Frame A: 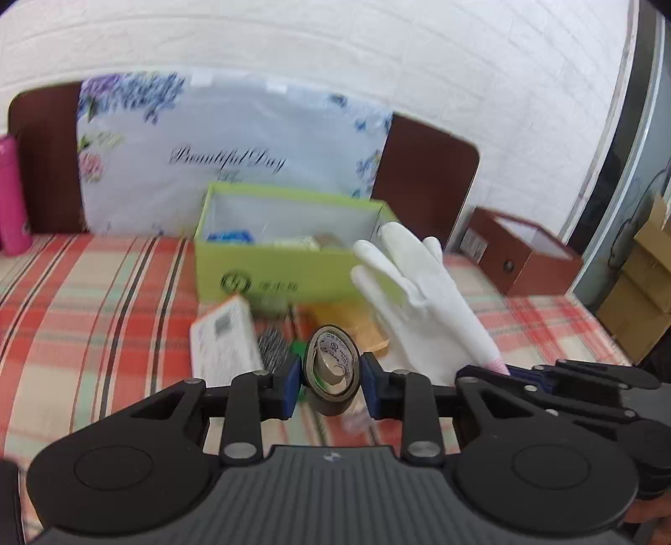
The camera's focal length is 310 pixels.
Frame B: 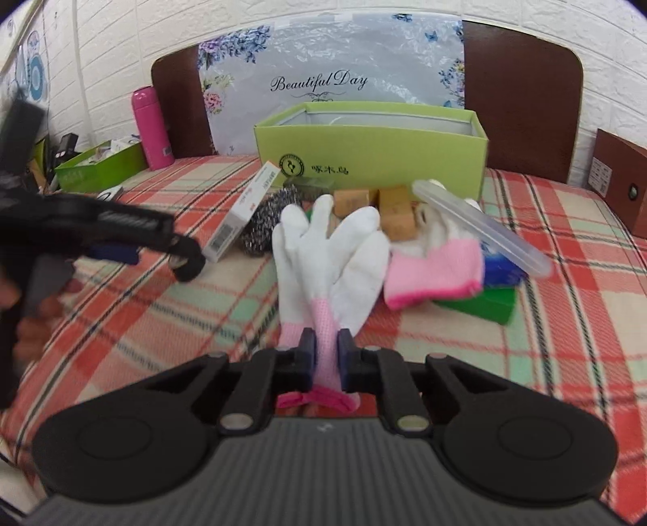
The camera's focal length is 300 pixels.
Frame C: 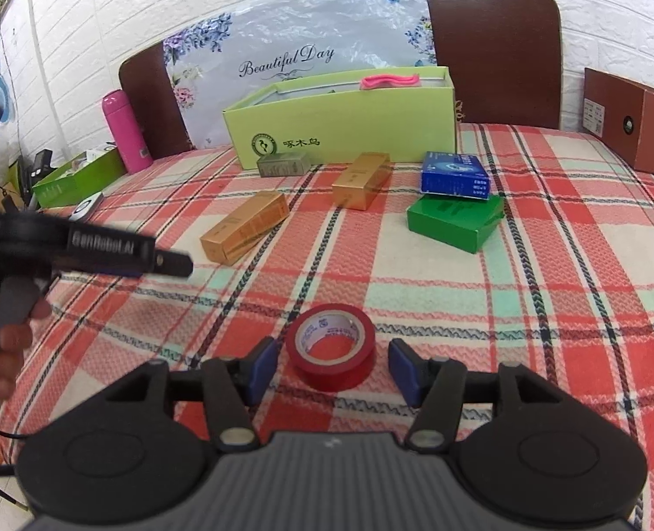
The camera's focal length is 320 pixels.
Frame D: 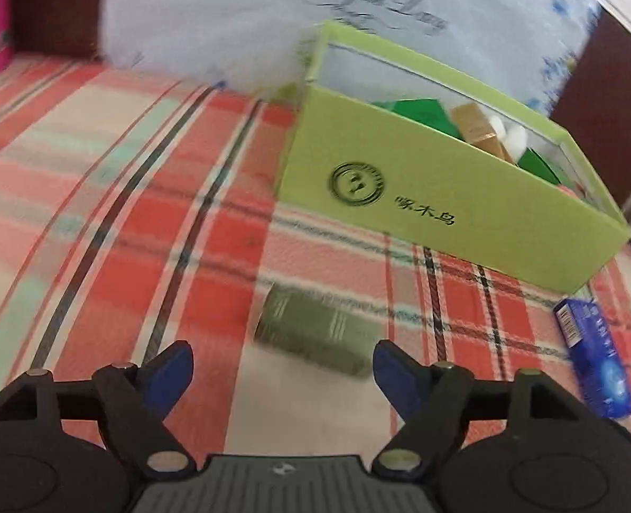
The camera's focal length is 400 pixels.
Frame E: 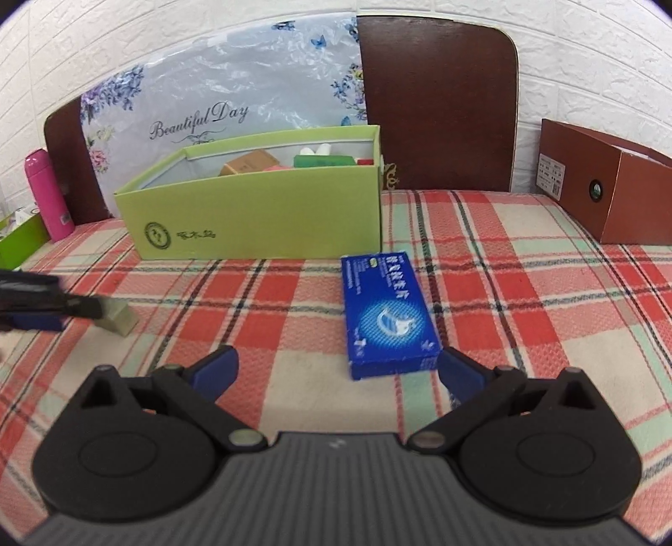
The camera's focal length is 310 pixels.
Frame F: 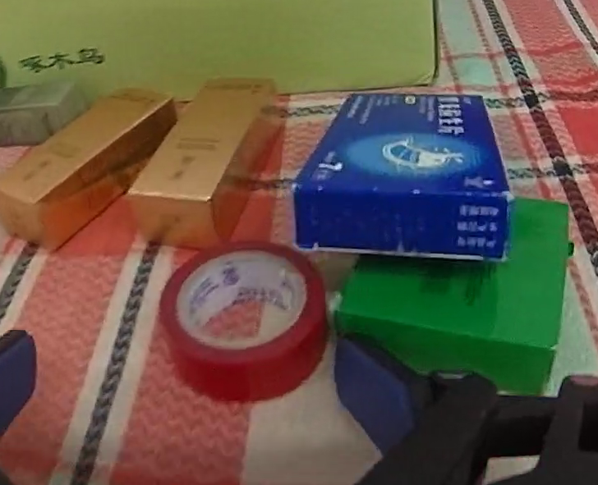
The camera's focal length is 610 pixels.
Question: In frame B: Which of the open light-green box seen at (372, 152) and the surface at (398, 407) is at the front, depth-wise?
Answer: the surface at (398, 407)

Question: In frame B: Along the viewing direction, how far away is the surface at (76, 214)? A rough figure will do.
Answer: around 0.12 m

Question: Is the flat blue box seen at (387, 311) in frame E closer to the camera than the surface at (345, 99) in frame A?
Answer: yes

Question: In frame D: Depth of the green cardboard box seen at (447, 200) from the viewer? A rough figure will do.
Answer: around 0.24 m

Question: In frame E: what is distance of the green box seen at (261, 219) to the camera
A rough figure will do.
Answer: around 0.26 m

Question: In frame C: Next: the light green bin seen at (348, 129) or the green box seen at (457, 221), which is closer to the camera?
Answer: the green box

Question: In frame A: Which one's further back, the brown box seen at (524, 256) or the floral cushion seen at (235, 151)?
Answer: the brown box

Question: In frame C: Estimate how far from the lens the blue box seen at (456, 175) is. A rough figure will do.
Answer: around 0.23 m

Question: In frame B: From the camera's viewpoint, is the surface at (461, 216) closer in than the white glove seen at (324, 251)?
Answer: no

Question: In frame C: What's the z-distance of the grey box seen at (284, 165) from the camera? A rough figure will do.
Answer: around 0.36 m

